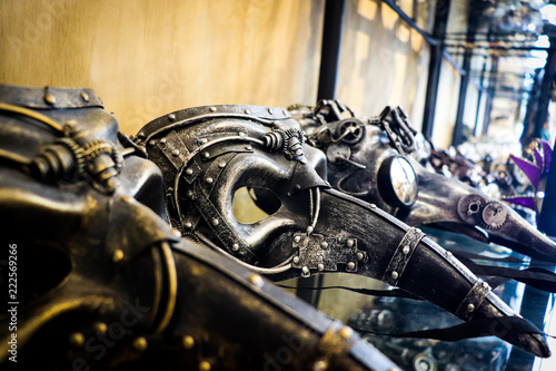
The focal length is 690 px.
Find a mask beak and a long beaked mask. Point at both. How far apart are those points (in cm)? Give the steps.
Mask beak: at (400, 263), depth ≈ 42.2 cm
Long beaked mask: at (298, 212), depth ≈ 44.4 cm
Offset across the image ≈ 6.9 cm
Depth offset = 44.4 - 42.2 = 2.2 cm
Distance = √(offset across the image² + depth offset²) = √(6.9² + 2.2²) = 7.2 cm
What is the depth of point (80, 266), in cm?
32.0
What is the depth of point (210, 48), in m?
0.60
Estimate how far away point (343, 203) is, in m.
0.44
